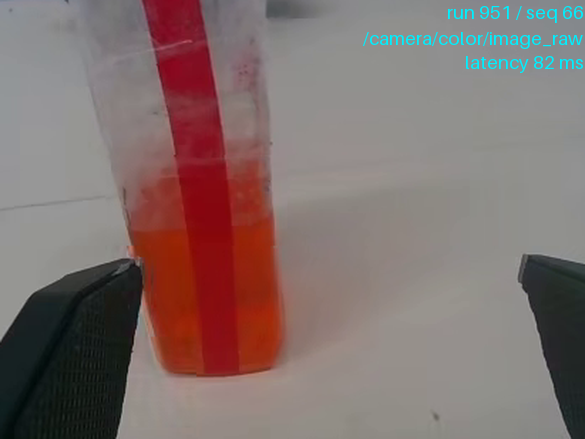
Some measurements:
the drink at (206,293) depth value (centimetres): 16.5
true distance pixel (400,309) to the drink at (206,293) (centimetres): 7.8
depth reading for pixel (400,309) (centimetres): 20.7
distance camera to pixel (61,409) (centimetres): 6.7
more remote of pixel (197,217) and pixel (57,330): pixel (197,217)
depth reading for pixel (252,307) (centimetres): 17.2
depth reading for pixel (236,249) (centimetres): 15.9
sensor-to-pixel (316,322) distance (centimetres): 20.3
